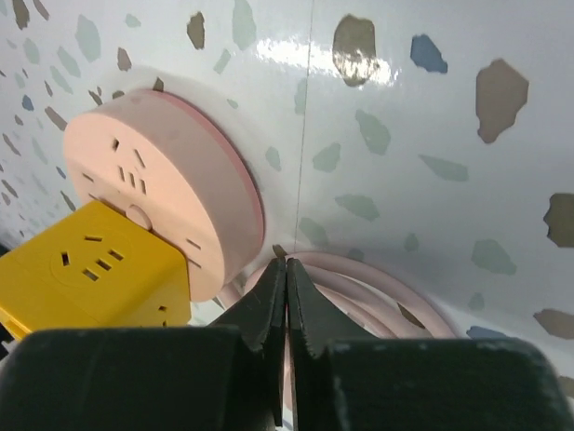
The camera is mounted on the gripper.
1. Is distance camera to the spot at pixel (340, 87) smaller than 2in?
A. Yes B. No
B
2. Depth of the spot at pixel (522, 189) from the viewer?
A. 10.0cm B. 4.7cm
A
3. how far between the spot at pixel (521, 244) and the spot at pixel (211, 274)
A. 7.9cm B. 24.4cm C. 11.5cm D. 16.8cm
C
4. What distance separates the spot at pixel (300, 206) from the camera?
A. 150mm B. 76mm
A
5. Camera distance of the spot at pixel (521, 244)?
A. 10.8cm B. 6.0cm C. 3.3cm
A
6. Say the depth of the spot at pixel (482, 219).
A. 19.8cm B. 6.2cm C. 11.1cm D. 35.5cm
C
